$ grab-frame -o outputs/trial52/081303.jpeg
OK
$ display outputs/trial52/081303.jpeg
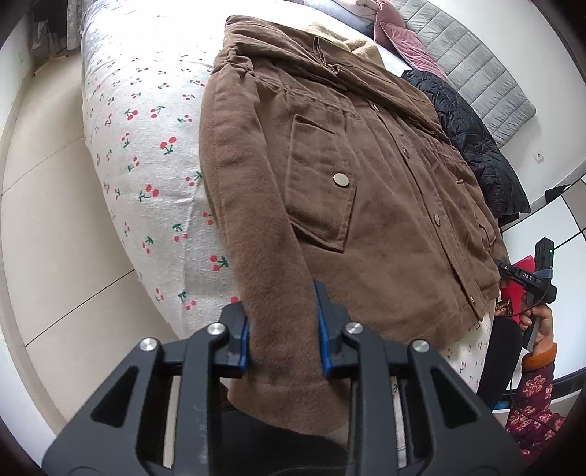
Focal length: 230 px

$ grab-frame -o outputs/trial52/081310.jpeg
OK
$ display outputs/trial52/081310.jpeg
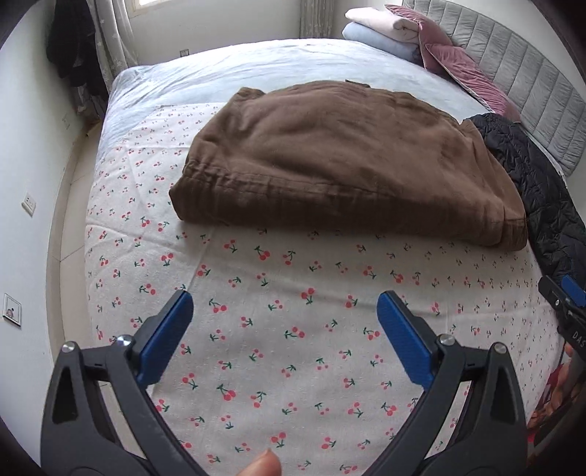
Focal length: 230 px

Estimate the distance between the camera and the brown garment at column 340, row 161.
approximately 252 millimetres
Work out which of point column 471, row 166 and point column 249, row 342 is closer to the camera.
point column 249, row 342
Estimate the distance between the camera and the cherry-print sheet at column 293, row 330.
approximately 203 millimetres
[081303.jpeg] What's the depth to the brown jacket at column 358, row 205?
approximately 181 millimetres
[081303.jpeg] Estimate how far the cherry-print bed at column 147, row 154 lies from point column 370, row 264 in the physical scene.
approximately 193 millimetres
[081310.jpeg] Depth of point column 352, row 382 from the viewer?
approximately 173 millimetres
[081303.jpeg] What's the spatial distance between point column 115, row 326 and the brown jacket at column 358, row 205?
approximately 601 millimetres
